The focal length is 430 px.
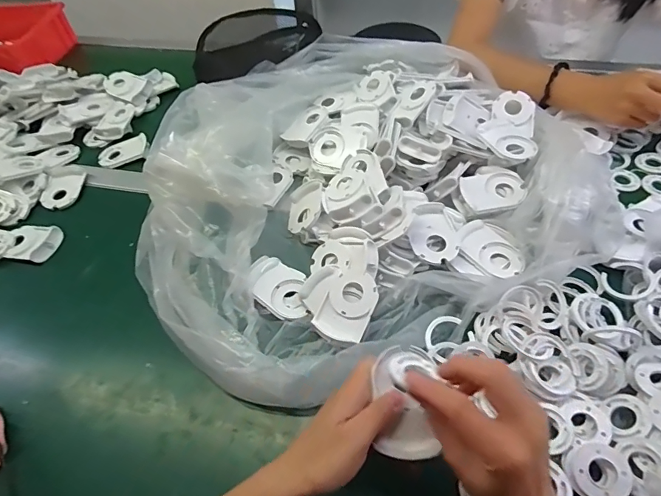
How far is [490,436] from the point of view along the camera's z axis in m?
0.267

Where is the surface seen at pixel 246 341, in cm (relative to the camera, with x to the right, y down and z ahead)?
(-8.8, 9.8, 44.9)

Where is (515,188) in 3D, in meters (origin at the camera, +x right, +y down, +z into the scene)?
(0.243, -0.079, 0.562)

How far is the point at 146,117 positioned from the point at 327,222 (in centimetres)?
46.1

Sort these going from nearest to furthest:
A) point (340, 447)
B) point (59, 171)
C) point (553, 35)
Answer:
1. point (340, 447)
2. point (59, 171)
3. point (553, 35)

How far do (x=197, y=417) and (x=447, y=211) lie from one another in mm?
371

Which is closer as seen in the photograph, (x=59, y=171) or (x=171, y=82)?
(x=59, y=171)

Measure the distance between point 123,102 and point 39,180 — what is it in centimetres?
21.4

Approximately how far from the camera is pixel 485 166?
58.9cm

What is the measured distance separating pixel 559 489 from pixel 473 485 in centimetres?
13.2

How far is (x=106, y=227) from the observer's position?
605mm

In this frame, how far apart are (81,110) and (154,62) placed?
398 millimetres

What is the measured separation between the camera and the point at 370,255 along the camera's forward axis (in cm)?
49.2

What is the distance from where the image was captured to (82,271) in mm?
565

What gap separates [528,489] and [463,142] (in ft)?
1.440

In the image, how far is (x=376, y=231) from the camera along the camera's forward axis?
0.514 m

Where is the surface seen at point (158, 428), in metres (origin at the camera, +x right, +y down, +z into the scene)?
(-0.170, 0.179, 0.424)

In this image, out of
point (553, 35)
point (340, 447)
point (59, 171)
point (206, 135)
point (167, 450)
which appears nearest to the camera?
point (340, 447)

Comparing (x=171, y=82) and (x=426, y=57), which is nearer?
(x=426, y=57)

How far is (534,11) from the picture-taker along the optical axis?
2.742 ft

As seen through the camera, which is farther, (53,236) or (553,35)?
(553,35)

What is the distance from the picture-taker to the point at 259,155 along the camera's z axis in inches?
24.13

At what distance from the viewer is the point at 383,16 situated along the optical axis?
5.166 feet
